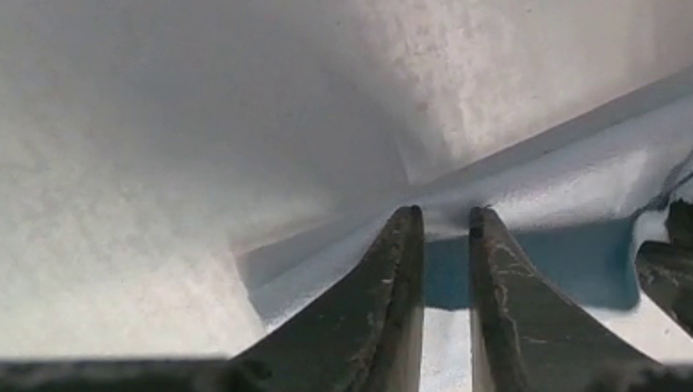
The range from the camera to the surface at <0, 248> is 13cm.
distance from the surface at <569, 200> to the surface at <221, 250> is roughly 7cm
The vector from the surface at <624, 175> to the surface at <63, 339> has a length of 11cm.
Looking at the surface at <392, 36> and the surface at <624, 175>, the camera sits closer to the surface at <392, 36>.
Straight-line distance, the surface at <392, 36> to the surface at <0, 248>: 7cm.
The depth of the surface at <569, 200> is 16cm.
The surface at <221, 250> lies at roughly 15cm from the camera.
